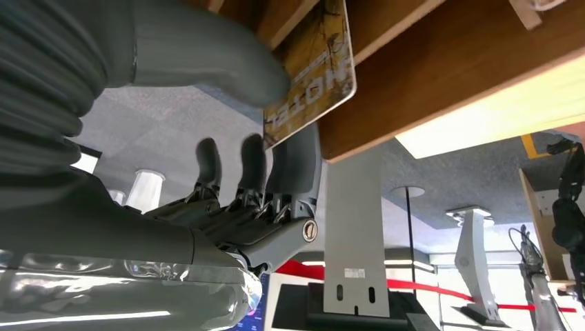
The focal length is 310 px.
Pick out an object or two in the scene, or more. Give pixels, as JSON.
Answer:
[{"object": "card", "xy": [312, 72]}]

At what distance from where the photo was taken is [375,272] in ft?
3.122

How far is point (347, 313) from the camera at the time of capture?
0.908 m
